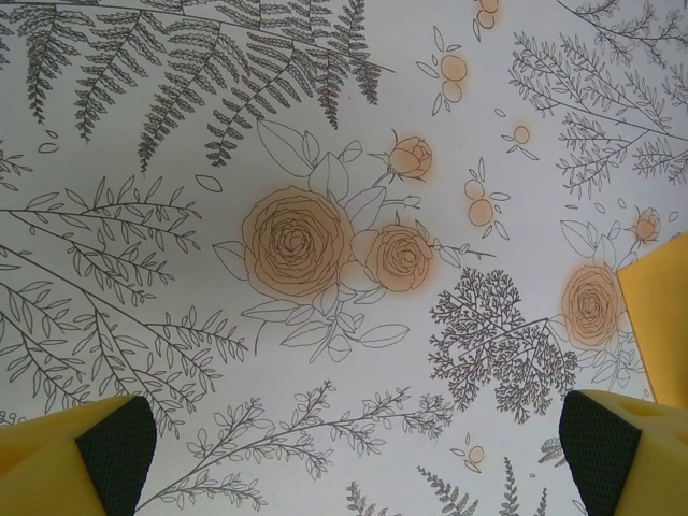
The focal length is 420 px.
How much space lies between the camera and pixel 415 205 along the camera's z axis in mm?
167

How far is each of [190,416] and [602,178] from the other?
0.21 meters

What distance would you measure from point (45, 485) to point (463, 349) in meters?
0.14

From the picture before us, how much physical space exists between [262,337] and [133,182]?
0.215 feet

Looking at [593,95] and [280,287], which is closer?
[280,287]

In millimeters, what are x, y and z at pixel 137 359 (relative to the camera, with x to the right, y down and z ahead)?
(-66, 32, 131)

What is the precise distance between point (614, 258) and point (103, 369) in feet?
0.74

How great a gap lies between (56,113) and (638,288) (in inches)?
10.16

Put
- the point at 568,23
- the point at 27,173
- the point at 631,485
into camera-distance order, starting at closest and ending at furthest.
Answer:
1. the point at 631,485
2. the point at 27,173
3. the point at 568,23

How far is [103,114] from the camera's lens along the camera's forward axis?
0.13 m

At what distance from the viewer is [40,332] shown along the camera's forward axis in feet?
0.40

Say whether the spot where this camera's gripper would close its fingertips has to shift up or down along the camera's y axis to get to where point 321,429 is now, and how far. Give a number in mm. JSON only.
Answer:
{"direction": "down", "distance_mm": 28}

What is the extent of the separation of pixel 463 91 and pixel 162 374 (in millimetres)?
159

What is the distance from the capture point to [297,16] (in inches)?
5.94

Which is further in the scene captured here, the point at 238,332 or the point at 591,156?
the point at 591,156

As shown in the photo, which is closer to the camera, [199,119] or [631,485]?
[631,485]

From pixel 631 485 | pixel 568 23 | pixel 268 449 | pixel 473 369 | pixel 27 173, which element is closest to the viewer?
pixel 631 485

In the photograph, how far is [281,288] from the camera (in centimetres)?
14.8

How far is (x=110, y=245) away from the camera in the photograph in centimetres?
12.9

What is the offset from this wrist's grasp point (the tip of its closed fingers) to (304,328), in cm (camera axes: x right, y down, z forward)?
(-1.7, -0.9, 5.7)

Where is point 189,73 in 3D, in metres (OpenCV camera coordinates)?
(-0.052, -0.061, 0.138)

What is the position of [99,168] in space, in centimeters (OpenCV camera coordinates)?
(-7.7, -2.8, 12.8)

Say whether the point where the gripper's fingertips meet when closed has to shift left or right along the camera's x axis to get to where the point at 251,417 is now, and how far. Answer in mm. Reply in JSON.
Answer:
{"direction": "left", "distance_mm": 35}

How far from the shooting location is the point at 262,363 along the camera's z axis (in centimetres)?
14.5

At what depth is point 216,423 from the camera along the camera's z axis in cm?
13.9

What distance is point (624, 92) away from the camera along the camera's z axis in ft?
0.69

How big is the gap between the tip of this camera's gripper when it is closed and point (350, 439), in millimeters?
70
